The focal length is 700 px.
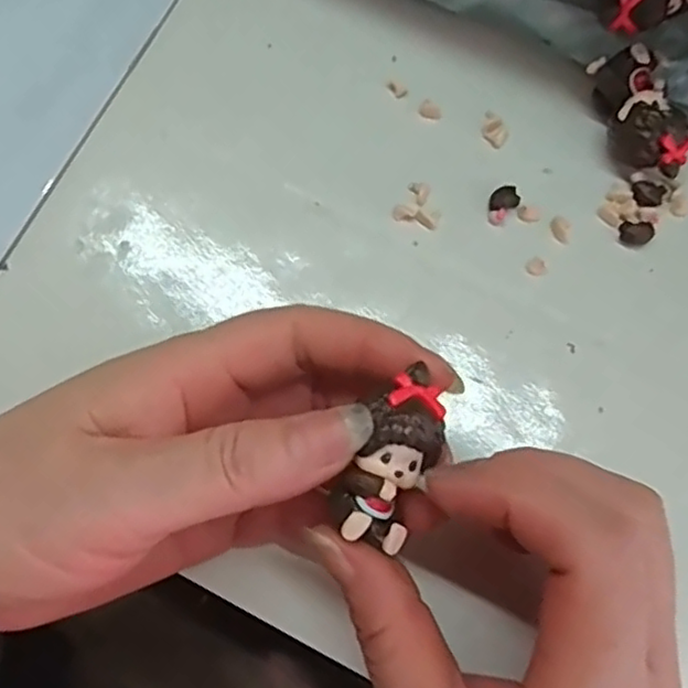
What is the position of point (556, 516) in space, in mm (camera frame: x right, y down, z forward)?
(46, 37, 151)

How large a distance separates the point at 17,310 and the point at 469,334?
0.529 feet

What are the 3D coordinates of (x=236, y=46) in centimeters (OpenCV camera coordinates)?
(-4.1, -11.4, 26.7)

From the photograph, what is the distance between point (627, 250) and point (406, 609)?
151 mm

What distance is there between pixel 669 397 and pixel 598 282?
0.150 ft

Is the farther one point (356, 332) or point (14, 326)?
point (14, 326)

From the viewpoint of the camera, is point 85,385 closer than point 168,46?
Yes

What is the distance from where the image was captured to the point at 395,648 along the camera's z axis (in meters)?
0.17

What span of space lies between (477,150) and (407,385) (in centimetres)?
12.1

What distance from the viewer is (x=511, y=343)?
0.24 m

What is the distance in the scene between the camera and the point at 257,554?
0.741 feet

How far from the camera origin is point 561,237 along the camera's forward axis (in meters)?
0.25

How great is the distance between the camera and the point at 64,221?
0.831ft

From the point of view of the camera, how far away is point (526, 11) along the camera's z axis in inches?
10.15

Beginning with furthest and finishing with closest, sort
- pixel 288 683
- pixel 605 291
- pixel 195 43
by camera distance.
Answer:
1. pixel 288 683
2. pixel 195 43
3. pixel 605 291

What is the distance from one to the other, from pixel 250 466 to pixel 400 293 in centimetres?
10.1

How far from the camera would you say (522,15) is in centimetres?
25.9

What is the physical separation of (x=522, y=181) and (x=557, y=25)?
6.0 cm

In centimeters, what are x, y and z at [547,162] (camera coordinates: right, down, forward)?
(7.4, -6.6, 25.4)

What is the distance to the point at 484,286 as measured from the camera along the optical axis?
245mm

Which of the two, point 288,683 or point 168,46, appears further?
point 288,683

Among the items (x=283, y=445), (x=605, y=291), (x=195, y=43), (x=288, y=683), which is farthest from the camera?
(x=288, y=683)

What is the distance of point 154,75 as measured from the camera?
26.5 centimetres
